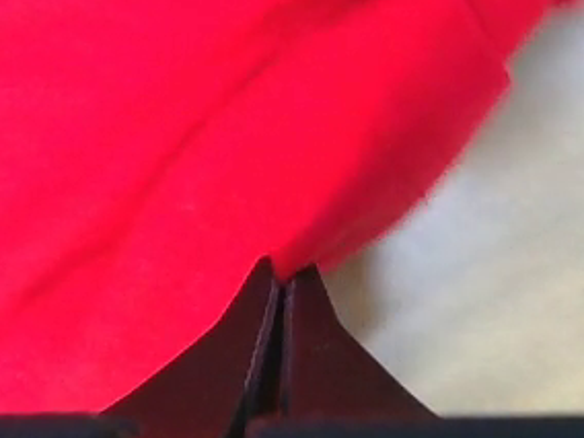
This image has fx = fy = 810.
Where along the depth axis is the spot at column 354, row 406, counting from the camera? roughly 0.083 m
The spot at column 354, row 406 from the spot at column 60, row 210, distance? roughly 0.125 m
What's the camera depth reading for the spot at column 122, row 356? roughly 0.204 m
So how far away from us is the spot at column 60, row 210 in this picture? roughly 0.190 m
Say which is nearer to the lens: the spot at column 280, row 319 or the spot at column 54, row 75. the spot at column 280, row 319
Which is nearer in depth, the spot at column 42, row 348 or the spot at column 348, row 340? the spot at column 348, row 340
